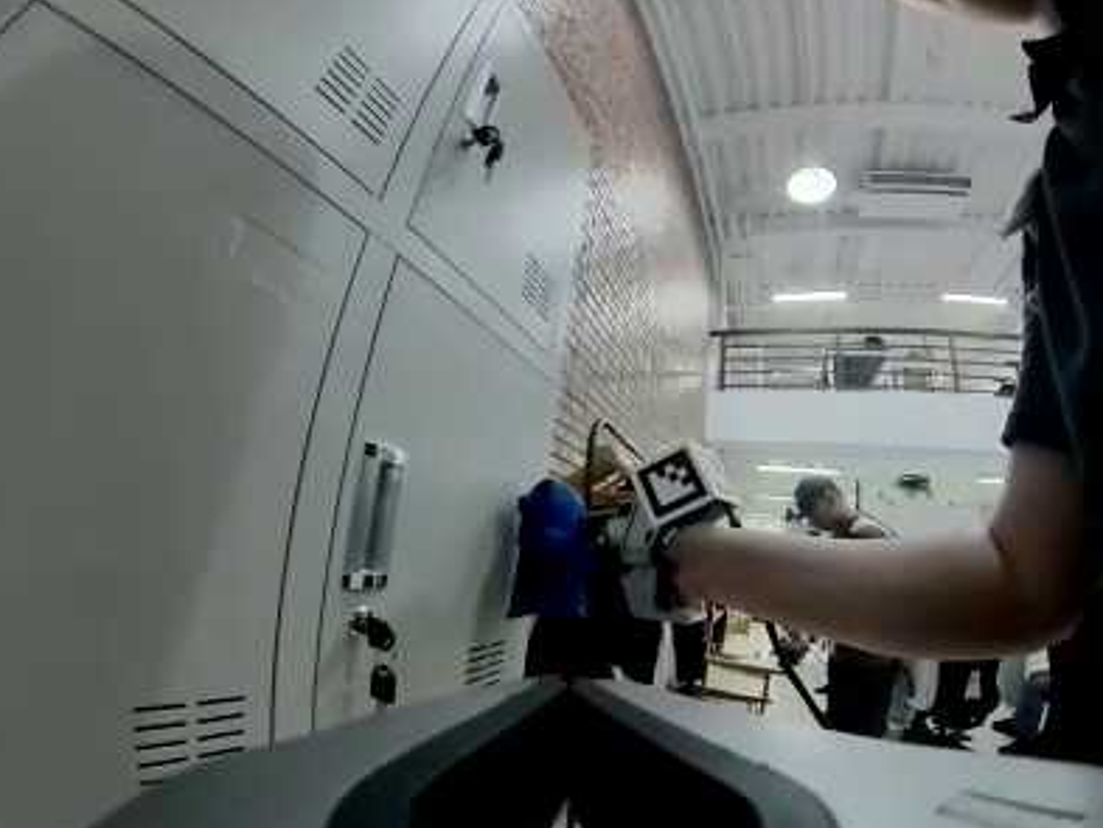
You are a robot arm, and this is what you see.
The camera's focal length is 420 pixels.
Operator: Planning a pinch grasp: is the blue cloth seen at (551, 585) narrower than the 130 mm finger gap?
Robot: Yes
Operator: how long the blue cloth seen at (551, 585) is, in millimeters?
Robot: 142 mm
